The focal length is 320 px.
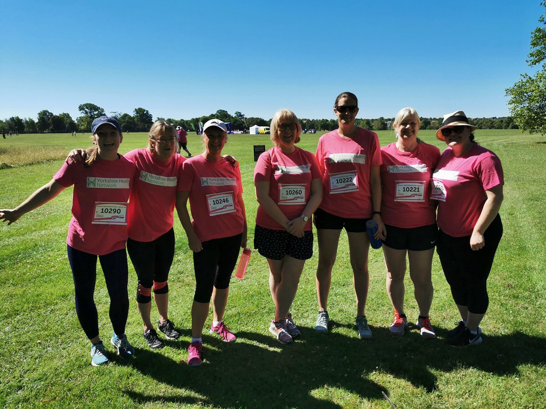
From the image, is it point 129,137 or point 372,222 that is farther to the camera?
point 129,137

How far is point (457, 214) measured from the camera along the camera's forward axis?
3068 millimetres

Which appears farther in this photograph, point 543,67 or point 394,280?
point 543,67

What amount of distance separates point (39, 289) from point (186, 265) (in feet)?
7.06

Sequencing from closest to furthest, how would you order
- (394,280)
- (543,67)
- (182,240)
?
(394,280)
(182,240)
(543,67)

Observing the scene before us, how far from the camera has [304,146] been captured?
30.3 meters

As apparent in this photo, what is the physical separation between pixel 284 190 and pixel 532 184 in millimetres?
12999

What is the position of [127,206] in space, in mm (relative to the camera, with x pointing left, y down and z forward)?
(1360, 19, 2963)

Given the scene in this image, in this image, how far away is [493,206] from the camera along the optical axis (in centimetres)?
281

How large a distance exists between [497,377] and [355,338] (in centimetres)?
127

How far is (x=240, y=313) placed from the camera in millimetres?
4039

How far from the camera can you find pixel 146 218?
3.02 m

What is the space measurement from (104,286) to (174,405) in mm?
2928

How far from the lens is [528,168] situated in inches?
606

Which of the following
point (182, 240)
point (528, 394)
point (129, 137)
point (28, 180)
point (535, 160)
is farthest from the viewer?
point (129, 137)

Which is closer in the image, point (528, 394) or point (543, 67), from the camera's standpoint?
point (528, 394)

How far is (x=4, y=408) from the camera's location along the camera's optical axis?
8.47 ft

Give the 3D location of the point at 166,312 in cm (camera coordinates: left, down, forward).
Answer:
(122, 124, 362)

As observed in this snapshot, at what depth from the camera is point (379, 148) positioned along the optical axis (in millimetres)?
3256

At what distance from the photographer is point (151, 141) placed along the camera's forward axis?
3.04m

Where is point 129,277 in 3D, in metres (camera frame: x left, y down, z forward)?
(2.34, 1.20, 5.19)

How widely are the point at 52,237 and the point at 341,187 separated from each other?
6920 mm

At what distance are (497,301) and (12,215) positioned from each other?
547 centimetres
